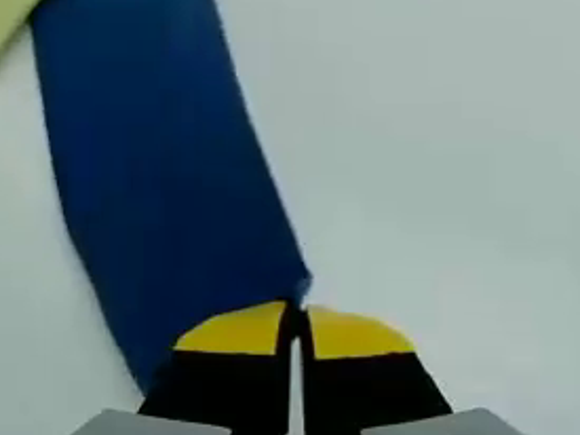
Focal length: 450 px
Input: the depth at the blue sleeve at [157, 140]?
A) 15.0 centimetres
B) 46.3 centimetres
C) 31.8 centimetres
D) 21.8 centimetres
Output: D
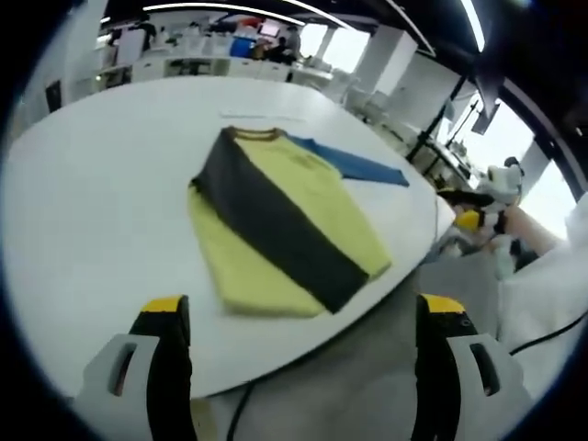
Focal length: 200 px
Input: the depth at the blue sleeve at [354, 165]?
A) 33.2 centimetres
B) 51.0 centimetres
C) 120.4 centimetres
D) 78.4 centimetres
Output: B
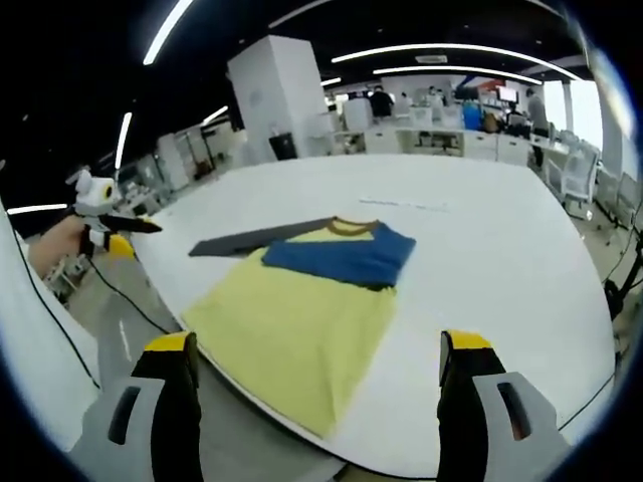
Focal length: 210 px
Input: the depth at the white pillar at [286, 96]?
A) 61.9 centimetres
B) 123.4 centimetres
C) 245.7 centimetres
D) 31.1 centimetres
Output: C
